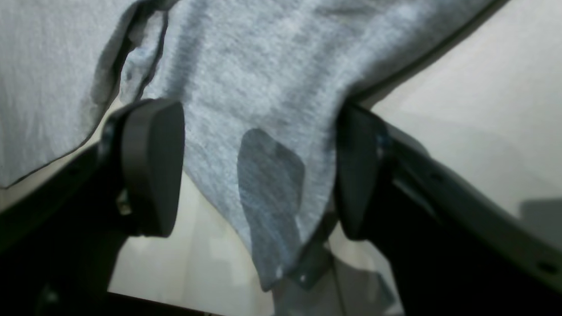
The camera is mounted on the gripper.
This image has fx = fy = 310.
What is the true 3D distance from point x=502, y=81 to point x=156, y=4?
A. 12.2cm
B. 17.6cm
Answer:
B. 17.6cm
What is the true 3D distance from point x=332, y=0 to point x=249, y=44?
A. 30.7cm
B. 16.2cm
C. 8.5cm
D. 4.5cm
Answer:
D. 4.5cm
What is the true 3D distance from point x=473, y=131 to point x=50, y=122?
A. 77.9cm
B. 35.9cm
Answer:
B. 35.9cm
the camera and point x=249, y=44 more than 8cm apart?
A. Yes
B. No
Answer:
A. Yes
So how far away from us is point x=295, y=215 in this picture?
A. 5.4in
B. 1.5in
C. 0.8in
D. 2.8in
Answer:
A. 5.4in
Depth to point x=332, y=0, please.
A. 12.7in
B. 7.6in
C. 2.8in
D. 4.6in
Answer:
D. 4.6in
